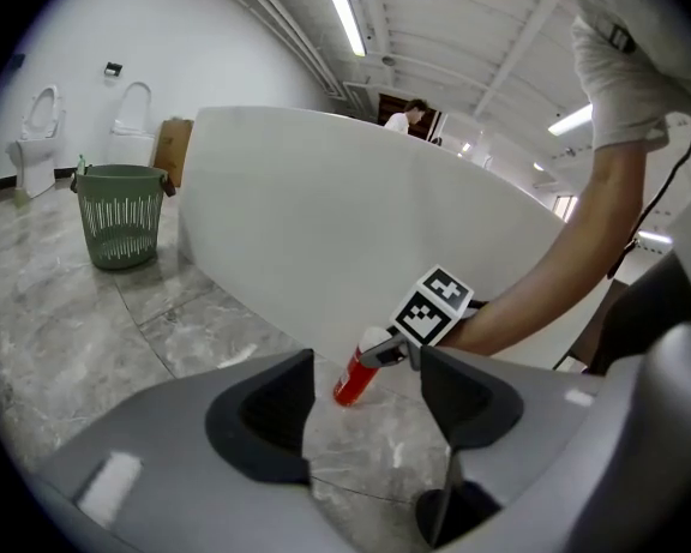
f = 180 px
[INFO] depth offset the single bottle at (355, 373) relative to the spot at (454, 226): 5 centimeters
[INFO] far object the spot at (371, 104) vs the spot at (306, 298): the spot at (371, 104)
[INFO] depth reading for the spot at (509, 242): 25 centimeters
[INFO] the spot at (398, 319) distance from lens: 22 centimeters
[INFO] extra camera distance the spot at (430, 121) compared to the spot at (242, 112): 249 centimeters
